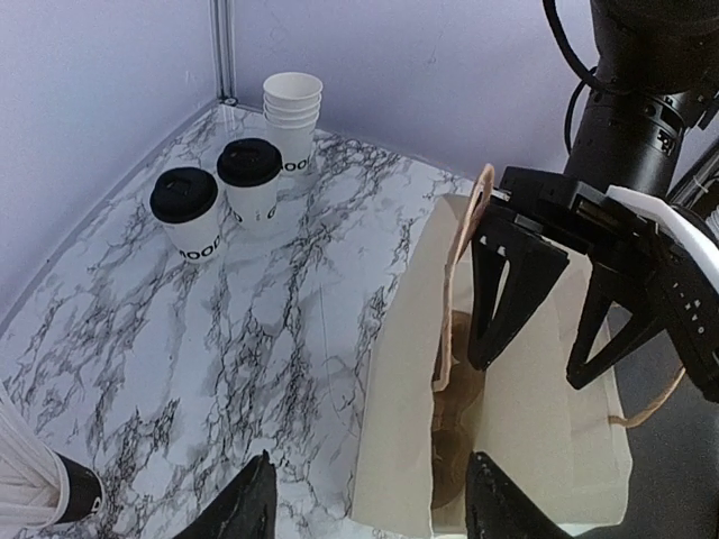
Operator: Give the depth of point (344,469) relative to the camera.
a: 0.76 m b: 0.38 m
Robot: b: 0.38 m
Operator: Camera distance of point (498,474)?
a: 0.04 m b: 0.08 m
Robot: b: 0.08 m
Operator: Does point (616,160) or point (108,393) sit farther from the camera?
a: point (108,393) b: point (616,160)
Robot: a: point (108,393)
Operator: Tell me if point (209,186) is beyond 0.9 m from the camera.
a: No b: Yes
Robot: a: No
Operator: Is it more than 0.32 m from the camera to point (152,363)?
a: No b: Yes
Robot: b: Yes
